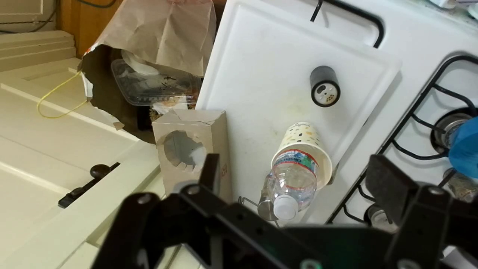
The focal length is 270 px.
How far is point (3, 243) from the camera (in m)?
0.632
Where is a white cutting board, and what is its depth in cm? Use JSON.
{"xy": [271, 48], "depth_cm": 44.5}
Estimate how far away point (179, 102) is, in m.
0.780
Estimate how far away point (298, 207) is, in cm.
33.4
